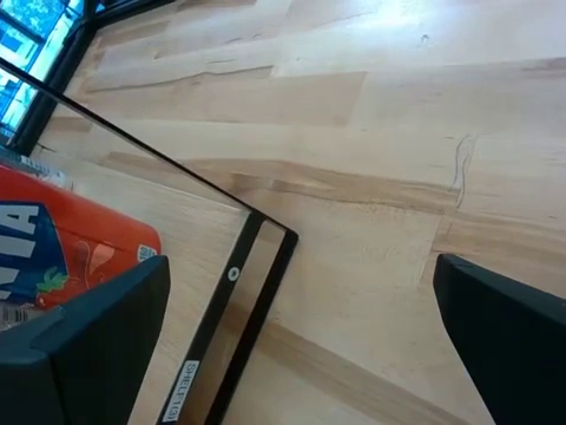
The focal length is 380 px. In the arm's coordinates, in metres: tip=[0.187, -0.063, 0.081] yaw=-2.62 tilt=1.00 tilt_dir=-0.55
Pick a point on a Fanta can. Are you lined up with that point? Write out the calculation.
Fanta can: pixel (4, 260)
Spot straight below the gripper: (422, 330)
Gap right in the picture ~ -0.144 m
Gap up in the picture ~ 0.027 m
Picture right, in the arm's axes = (cos(yaw), sin(yaw)) = (cos(-2.62), sin(-2.62)) = (-0.867, -0.498)
Picture up, in the arm's axes = (-sin(yaw), cos(yaw)) = (0.498, -0.867)
Move = gap right * picture right + gap up * picture up = -0.144 * (-0.867, -0.498) + 0.027 * (0.498, -0.867) = (0.138, 0.048) m
Goal = tip + move = (0.187, -0.063) + (0.138, 0.048) = (0.325, -0.015) m
Length of the move = sqrt(0.138**2 + 0.048**2) = 0.146 m
Lined up (within 0.02 m)? 0.146 >= 0.02, so no
